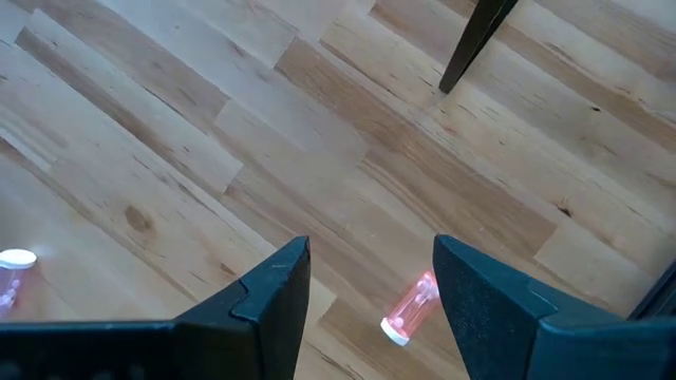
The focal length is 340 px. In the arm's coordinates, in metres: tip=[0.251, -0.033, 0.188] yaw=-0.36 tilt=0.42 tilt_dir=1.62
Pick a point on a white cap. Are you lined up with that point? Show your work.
White cap: pixel (399, 339)
Where the gripper would land: (395, 215)
Gap right in the image ≈ 0.004 m
Gap up in the image ≈ -0.105 m
Image right, in the arm's axes = (cos(yaw), sin(yaw)) = (cos(-0.36), sin(-0.36)) = (0.936, -0.352)
Image up, in the arm's axes = (-sin(yaw), cos(yaw)) = (0.352, 0.936)
Move = gap right × image right + gap up × image up = 0.004 × (0.936, -0.352) + (-0.105) × (0.352, 0.936) = (-0.033, -0.100) m
Target = tip + move = (0.251, -0.033) + (-0.033, -0.100) = (0.218, -0.133) m
Distance to move = √((-0.033)² + (-0.100)²) = 0.105 m
Lined up (within 0.02 m)? 0.105 ≥ 0.02, so no
